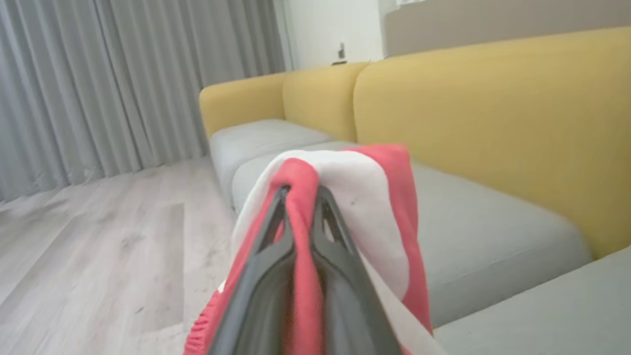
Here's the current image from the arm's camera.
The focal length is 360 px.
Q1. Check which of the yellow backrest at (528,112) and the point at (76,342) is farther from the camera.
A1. The point at (76,342)

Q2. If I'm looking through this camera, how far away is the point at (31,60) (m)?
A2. About 2.855 m

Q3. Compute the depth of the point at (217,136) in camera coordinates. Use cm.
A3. About 242.6 cm

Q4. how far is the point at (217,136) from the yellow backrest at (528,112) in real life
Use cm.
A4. About 199.5 cm

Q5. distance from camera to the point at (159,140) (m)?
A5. About 3.367 m

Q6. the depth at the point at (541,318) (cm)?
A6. About 43.0 cm

